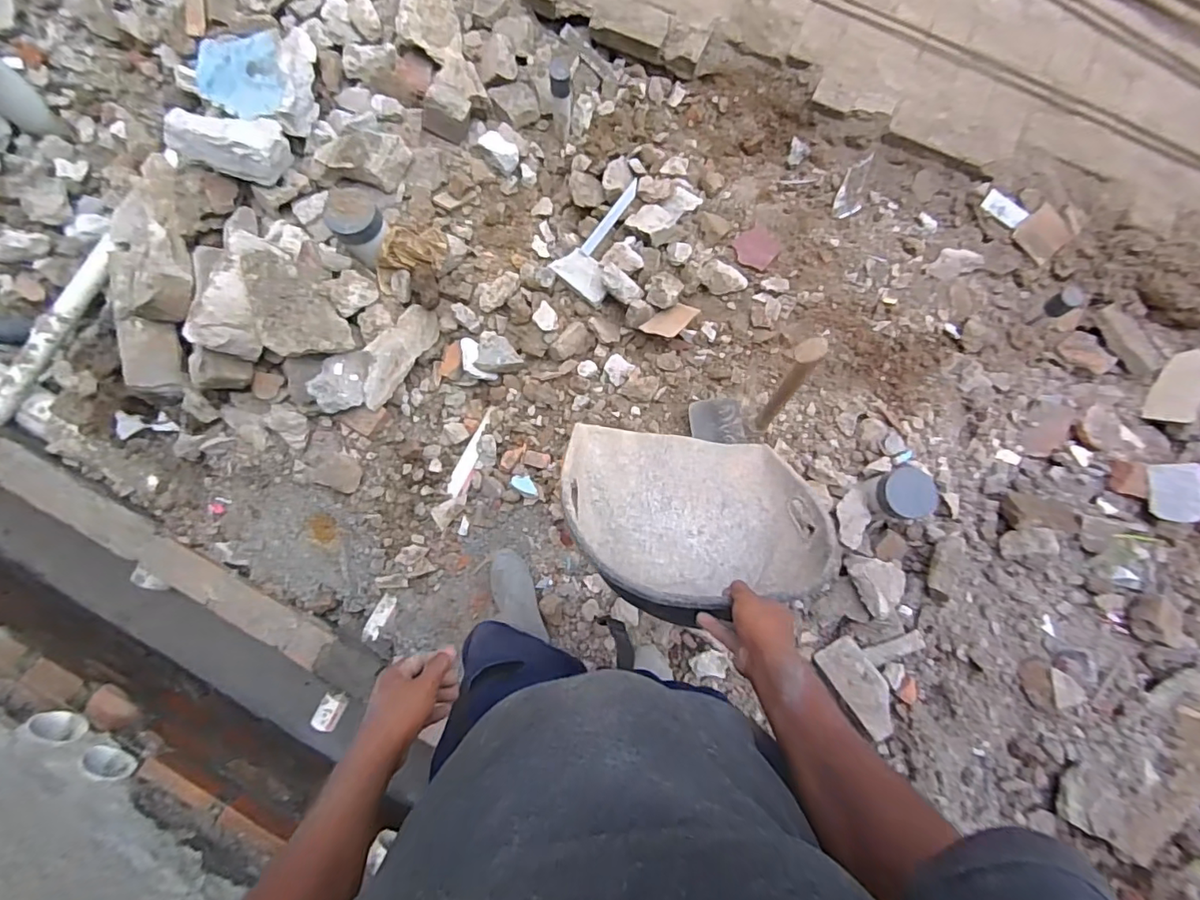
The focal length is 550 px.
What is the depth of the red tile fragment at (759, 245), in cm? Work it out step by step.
Edges: (770, 230), (740, 264)
Physical span ~ 12.5 cm
Span in pixels = sqrt((770 - 740)**2 + (264 - 230)**2) = 45 px
Distance = focal length * physical span / span in pixels = 550 * 12.5 / 45 = 152.8 cm
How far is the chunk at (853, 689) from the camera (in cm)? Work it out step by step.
Edges: (825, 646), (892, 733)
Physical span ~ 25.9 cm
Span in pixels = sqrt((892 - 825)**2 + (733 - 646)**2) = 110 px
Distance = focal length * physical span / span in pixels = 550 * 25.9 / 110 = 129.5 cm
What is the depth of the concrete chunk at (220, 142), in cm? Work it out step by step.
Edges: (164, 140), (293, 155)
Physical span ~ 31.2 cm
Span in pixels = sqrt((293 - 164)**2 + (155 - 140)**2) = 130 px
Distance = focal length * physical span / span in pixels = 550 * 31.2 / 130 = 132.0 cm
